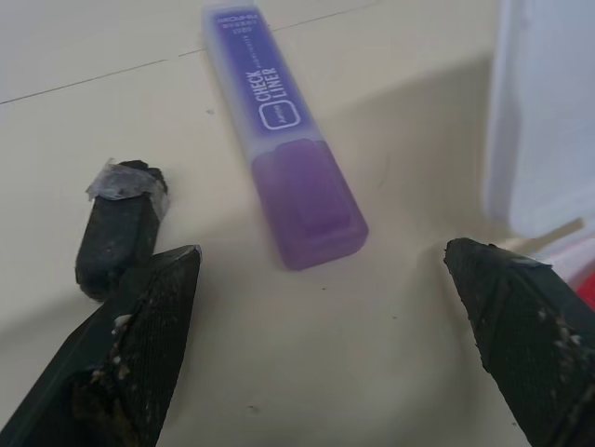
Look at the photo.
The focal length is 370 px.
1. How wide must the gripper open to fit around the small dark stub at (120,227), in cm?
Around 1.9cm, I'd say.
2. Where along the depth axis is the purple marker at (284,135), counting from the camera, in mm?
Estimated at 118mm.
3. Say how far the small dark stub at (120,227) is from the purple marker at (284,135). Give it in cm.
Somewhere around 5.6cm.
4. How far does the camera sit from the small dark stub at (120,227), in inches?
Around 4.0in.
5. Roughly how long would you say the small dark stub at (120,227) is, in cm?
My estimate is 4.2cm.
